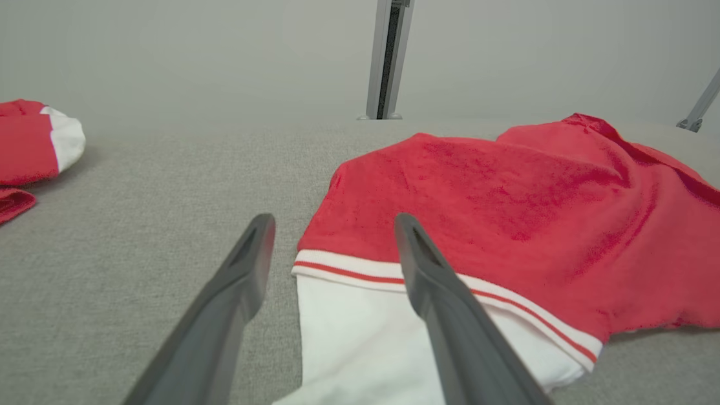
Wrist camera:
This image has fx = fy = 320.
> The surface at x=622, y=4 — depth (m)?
Estimated at 0.749 metres.
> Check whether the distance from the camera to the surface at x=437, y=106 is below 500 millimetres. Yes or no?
No.
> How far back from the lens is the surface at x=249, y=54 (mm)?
That's 638 millimetres.
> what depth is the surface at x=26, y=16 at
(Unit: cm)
The surface at x=26, y=16 sits about 51.1 centimetres away.
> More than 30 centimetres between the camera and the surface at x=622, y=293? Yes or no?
No.
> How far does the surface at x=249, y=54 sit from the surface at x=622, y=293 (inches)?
My estimate is 27.2 inches.
